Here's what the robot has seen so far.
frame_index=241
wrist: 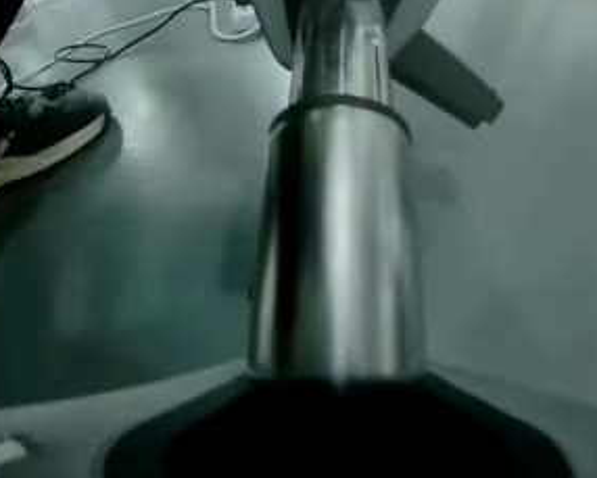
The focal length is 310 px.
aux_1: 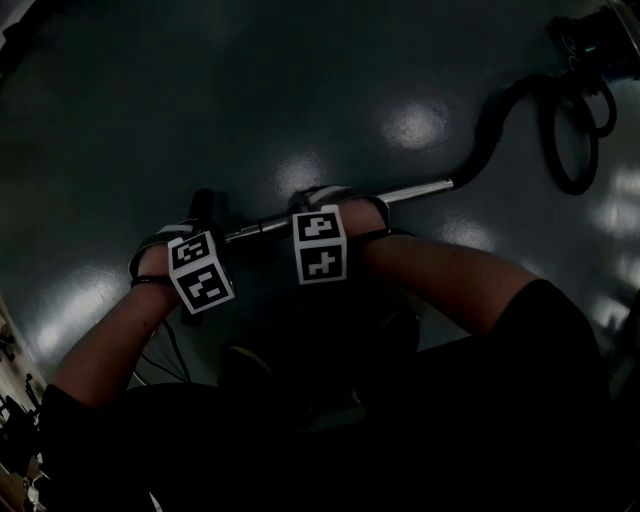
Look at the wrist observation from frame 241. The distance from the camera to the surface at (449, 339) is 8 in.
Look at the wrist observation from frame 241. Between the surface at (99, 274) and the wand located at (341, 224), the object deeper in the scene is the surface at (99, 274).
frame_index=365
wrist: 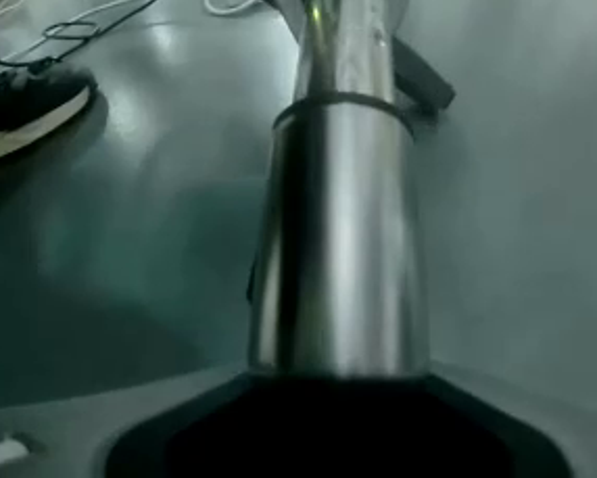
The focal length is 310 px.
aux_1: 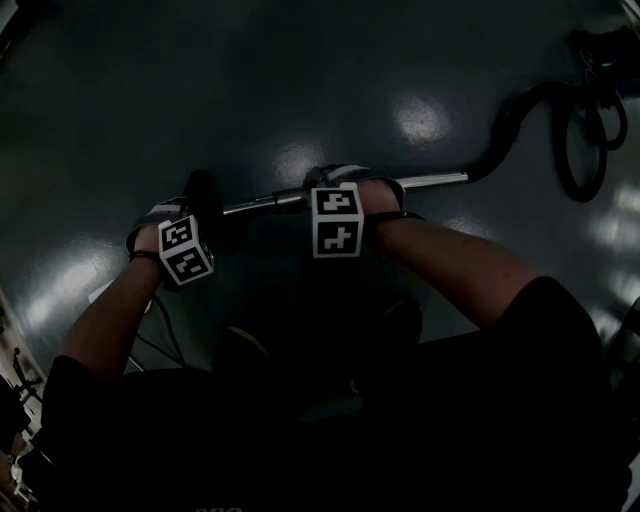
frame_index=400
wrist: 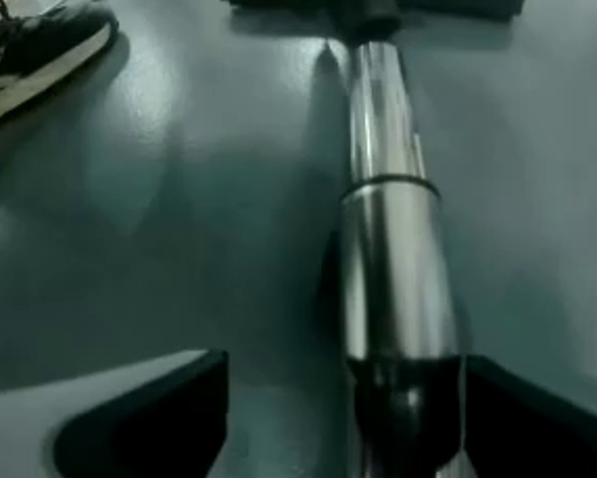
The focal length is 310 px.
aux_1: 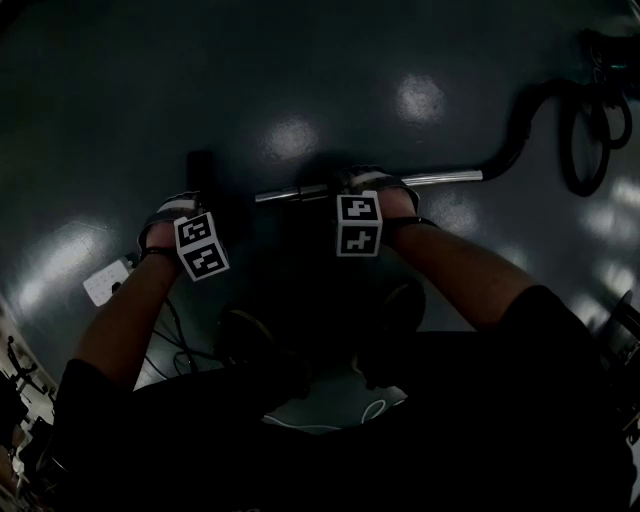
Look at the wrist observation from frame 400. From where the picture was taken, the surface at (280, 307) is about 5 in away.
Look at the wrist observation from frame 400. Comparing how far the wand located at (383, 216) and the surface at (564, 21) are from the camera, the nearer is the wand located at (383, 216).
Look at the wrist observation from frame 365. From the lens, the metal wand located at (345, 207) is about 3 in away.
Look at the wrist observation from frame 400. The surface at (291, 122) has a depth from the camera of 7 in.
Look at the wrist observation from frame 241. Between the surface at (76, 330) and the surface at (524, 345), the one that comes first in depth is the surface at (524, 345).
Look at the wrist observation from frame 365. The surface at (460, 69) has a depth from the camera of 12 in.
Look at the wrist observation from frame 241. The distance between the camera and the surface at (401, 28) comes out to 5 in.
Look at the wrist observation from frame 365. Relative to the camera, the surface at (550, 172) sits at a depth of 9 in.
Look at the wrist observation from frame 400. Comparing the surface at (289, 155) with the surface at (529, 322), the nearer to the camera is the surface at (529, 322).
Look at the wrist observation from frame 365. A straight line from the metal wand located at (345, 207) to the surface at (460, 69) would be 13 in long.
